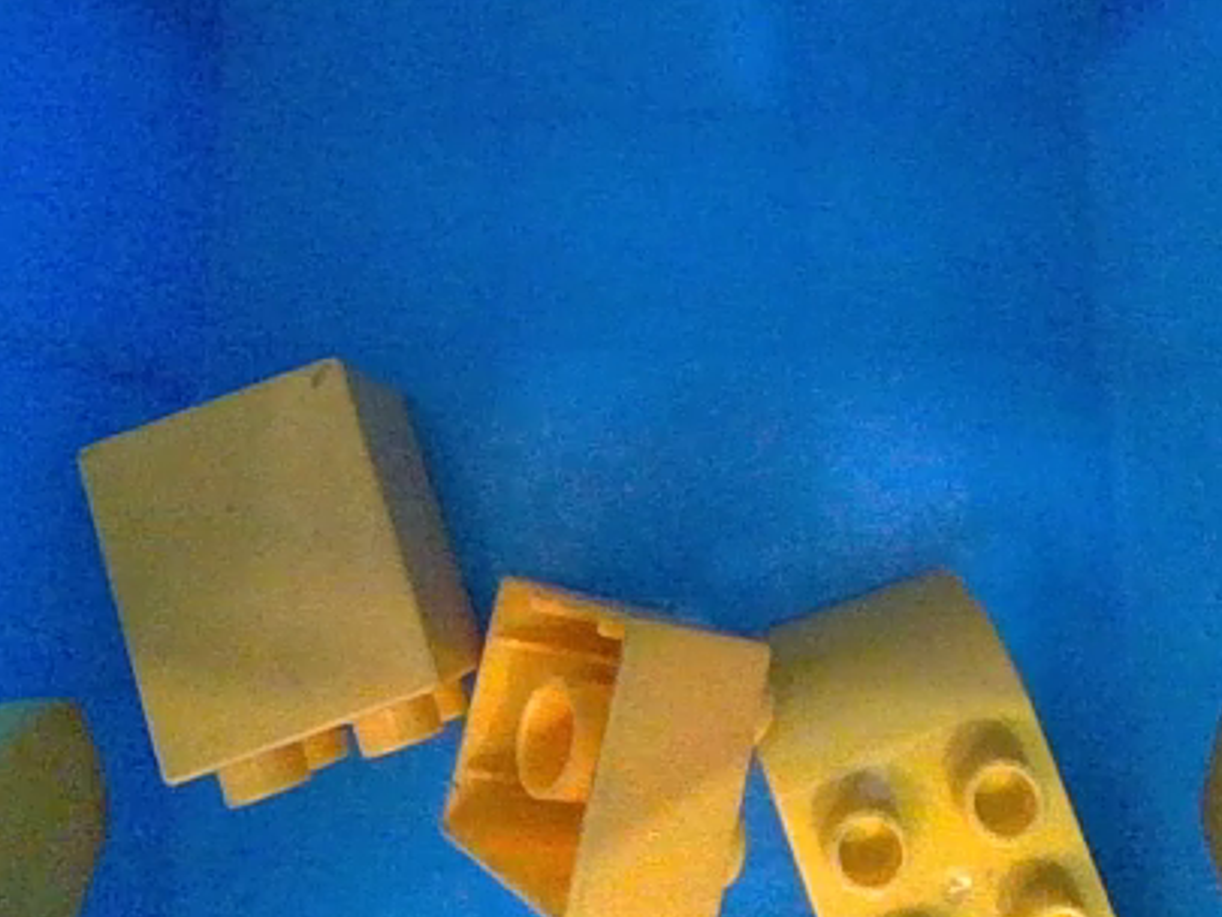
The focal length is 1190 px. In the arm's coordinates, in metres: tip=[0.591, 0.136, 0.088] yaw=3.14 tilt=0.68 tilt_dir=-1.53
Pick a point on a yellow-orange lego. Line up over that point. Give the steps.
Yellow-orange lego: pixel (614, 725)
Going straight down, the gripper lands at: (659, 716)
Gap right in the image ≈ -0.005 m
Gap up in the image ≈ 0.000 m
Image right, in the arm's axes = (cos(yaw), sin(yaw)) = (cos(3.14), sin(3.14)) = (-1.000, 0.002)
Image up, in the arm's axes = (-sin(yaw), cos(yaw)) = (-0.002, -1.000)
Move = gap right × image right + gap up × image up = -0.005 × (-1.000, 0.002) + 0.000 × (-0.002, -1.000) = (0.005, 0.000) m
Target = tip + move = (0.591, 0.136) + (0.005, 0.000) = (0.596, 0.136) m
Distance to move = √(0.005² + 0.000²) = 0.005 m
Lined up before moving (within 0.02 m)? 0.005 < 0.02, so yes
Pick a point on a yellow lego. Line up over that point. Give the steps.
Yellow lego: pixel (936, 840)
Going straight down, the gripper lands at: (659, 716)
Gap right in the image ≈ 0.031 m
Gap up in the image ≈ -0.015 m
Image right, in the arm's axes = (cos(yaw), sin(yaw)) = (cos(3.14), sin(3.14)) = (-1.000, 0.002)
Image up, in the arm's axes = (-sin(yaw), cos(yaw)) = (-0.002, -1.000)
Move = gap right × image right + gap up × image up = 0.031 × (-1.000, 0.002) + (-0.015) × (-0.002, -1.000) = (-0.031, 0.015) m
Target = tip + move = (0.591, 0.136) + (-0.031, 0.015) = (0.560, 0.151) m
Distance to move = √((-0.031)² + 0.015²) = 0.034 m
Lined up before moving (within 0.02 m)? 0.034 ≥ 0.02, so no
